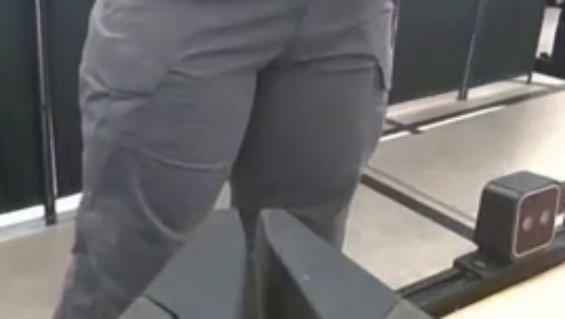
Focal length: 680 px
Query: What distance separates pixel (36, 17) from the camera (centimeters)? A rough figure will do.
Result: The camera is 141 centimeters from pixel (36, 17).
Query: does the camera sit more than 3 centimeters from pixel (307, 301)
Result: yep
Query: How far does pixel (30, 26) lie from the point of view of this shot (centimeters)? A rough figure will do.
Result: 141 centimeters, roughly.
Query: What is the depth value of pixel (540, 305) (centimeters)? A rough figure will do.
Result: It's roughly 43 centimeters from the lens.
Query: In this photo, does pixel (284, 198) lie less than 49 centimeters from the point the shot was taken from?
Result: nope
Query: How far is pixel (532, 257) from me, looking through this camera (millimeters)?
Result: Roughly 495 millimeters.
